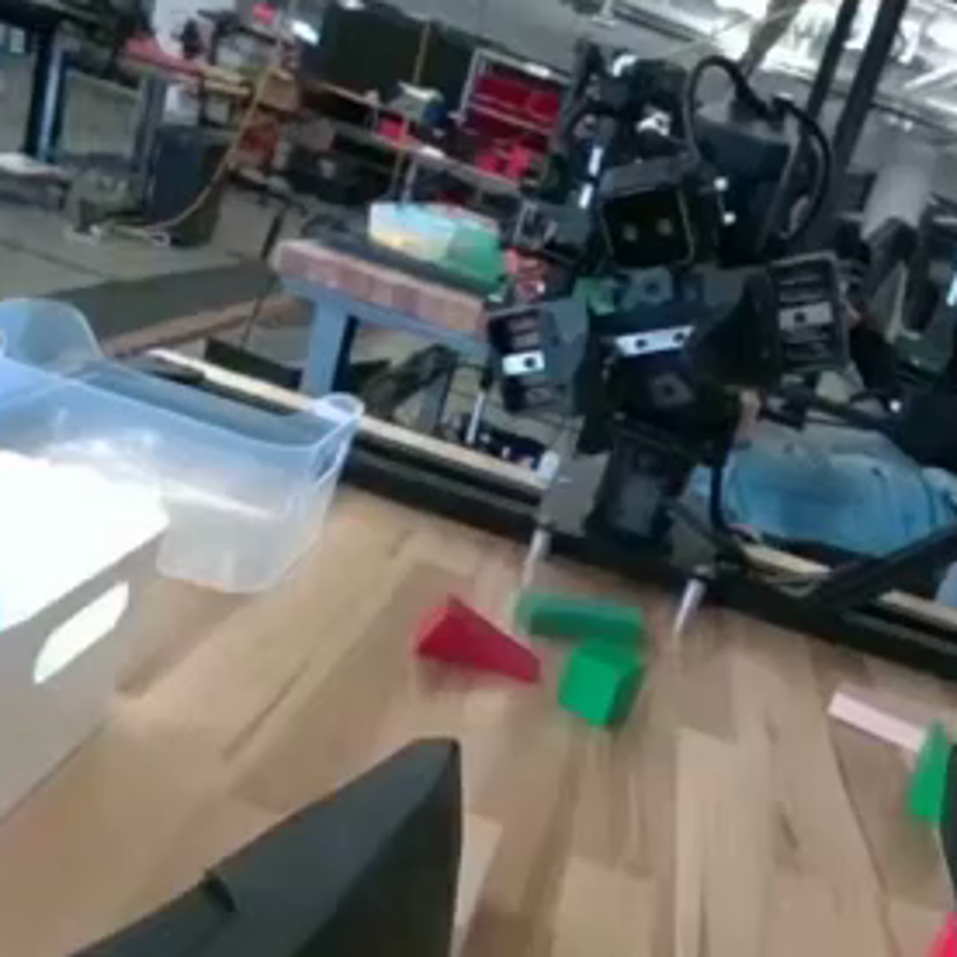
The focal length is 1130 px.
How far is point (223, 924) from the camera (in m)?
0.07
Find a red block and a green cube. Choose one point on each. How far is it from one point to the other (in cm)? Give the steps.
Red block: at (455, 639), depth ≈ 56.4 cm
Green cube: at (563, 615), depth ≈ 63.5 cm
Offset in the image plane ≈ 5.2 cm
Depth offset = 63.5 − 56.4 = 7.1 cm
Total distance = √(offset in the image plane² + depth offset²) = √(5.2² + 7.1²) = 8.8 cm
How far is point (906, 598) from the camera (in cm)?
83.9
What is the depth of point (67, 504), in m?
0.41
